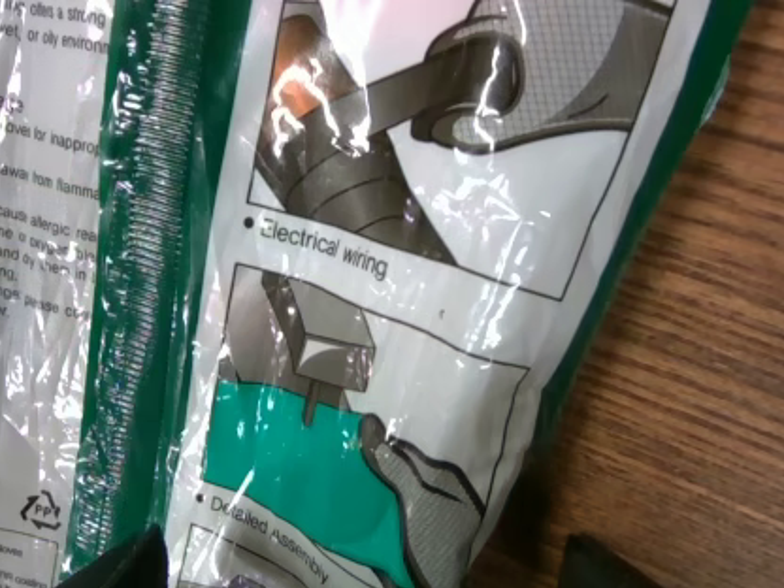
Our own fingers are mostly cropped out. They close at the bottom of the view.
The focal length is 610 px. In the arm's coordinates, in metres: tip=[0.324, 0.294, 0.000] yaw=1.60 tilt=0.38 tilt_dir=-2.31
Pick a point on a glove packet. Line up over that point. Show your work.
Glove packet: pixel (389, 283)
Where the gripper would land: (362, 562)
Gap right in the image ≈ 0.006 m
Gap up in the image ≈ 0.044 m
Image right, in the arm's axes = (cos(yaw), sin(yaw)) = (cos(1.60), sin(1.60)) = (-0.029, 1.000)
Image up, in the arm's axes = (-sin(yaw), cos(yaw)) = (-1.000, -0.029)
Move = gap right · image right + gap up · image up = 0.006 · (-0.029, 1.000) + 0.044 · (-1.000, -0.029) = (-0.044, 0.005) m
Goal = tip + move = (0.324, 0.294) + (-0.044, 0.005) = (0.280, 0.299) m
Length of the move = √((-0.044)² + 0.005²) = 0.044 m
Already lined up (within 0.02 m)? 0.044 ≥ 0.02, so no
